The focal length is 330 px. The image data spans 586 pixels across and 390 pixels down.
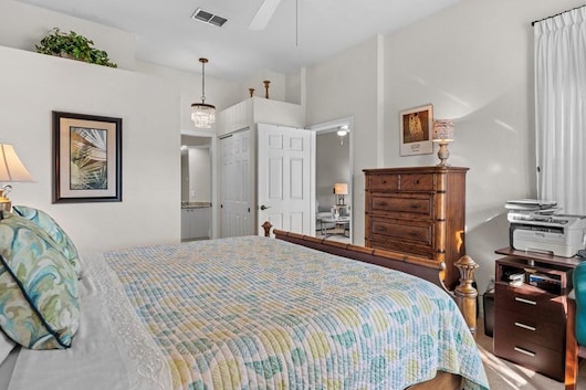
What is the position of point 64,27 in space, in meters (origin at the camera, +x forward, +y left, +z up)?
(3.56, 2.39, 1.77)

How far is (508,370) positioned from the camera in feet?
6.83

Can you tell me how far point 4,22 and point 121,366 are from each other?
3.98m

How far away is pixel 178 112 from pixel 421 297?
3291 millimetres

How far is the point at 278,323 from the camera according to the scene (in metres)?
1.09

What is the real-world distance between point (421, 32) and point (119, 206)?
3.69 metres

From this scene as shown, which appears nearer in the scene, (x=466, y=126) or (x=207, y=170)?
(x=466, y=126)

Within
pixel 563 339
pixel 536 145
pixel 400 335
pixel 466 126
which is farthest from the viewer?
pixel 466 126

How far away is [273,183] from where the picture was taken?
4.54 meters

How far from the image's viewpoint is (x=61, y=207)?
320cm

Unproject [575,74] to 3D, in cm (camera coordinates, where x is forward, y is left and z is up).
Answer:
(237, -217, 93)

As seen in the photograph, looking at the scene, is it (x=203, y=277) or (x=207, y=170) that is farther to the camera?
(x=207, y=170)

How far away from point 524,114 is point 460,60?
2.74ft

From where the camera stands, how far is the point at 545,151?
2505mm

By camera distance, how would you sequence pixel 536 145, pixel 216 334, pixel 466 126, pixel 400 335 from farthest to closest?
1. pixel 466 126
2. pixel 536 145
3. pixel 400 335
4. pixel 216 334

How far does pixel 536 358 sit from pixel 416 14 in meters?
3.25

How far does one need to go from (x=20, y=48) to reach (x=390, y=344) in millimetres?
4297

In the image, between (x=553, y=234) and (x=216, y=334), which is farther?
(x=553, y=234)

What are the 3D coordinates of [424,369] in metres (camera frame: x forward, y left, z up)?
(1.34, -0.55, -0.72)

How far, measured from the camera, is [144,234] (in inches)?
142

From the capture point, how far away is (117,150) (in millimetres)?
3433

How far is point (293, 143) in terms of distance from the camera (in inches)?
185

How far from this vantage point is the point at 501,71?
9.29 ft
